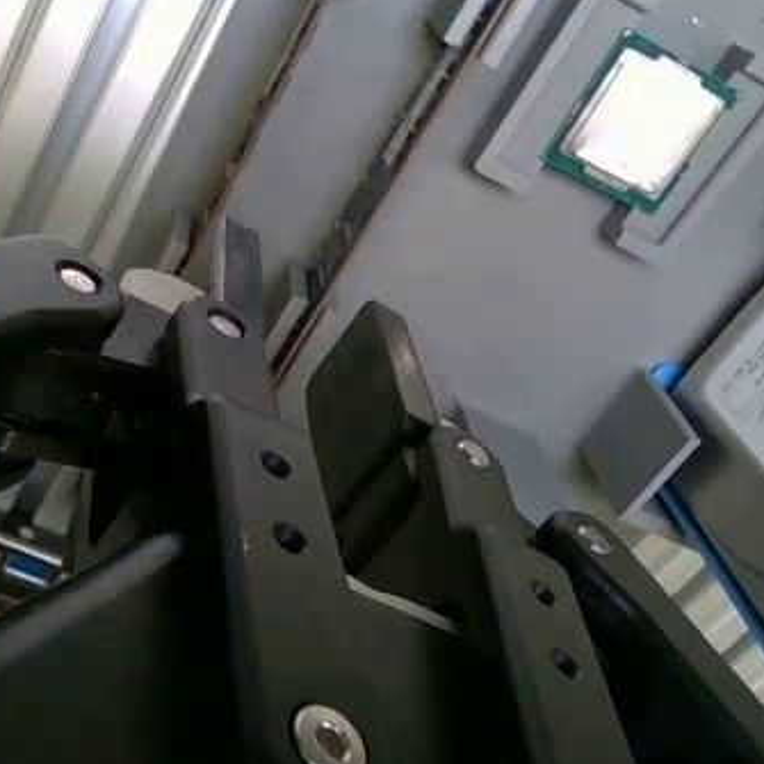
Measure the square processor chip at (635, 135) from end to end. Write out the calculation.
Actual span ≈ 3.6 cm
Edge pixels: (601, 189), (683, 63)
Apparent span = √((683 - 601)² + (189 - 63)²) = 150 px
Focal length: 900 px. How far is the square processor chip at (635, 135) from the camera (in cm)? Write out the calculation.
Distance from the camera = focal length · actual span / apparent span = 900 · 3.6 / 150 = 21.6 cm
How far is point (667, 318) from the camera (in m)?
0.272
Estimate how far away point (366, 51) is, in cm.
23.2
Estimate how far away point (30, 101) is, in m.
0.244
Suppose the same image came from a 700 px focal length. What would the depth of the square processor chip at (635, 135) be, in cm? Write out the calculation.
Distance from the camera = focal length · actual span / apparent span = 700 · 3.6 / 150 = 16.8 cm
